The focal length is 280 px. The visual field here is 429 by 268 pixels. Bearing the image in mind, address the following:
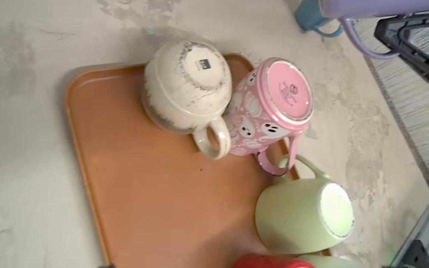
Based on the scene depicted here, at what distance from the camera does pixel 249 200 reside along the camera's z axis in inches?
14.91

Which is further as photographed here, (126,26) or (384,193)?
(384,193)

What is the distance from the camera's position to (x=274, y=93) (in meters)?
0.292

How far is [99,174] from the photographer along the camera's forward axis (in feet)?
1.002

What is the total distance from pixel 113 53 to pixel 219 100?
15.2 cm

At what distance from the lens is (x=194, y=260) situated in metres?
0.326

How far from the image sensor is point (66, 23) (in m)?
0.334

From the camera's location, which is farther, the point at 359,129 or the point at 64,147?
the point at 359,129

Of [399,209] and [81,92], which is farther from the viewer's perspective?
[399,209]

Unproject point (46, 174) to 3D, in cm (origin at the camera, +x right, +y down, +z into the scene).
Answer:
(-15.6, 3.4, 28.9)

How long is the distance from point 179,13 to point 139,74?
0.124m

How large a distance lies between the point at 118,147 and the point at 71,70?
97 mm

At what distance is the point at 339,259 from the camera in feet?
1.109

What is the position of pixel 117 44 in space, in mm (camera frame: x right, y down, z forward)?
(-120, -107, 355)

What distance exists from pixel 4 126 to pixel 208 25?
0.933 ft

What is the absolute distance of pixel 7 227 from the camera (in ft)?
0.878

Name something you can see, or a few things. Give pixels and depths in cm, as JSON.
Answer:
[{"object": "blue mug", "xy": [308, 10], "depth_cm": 51.9}]

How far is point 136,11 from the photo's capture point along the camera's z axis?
1.253ft
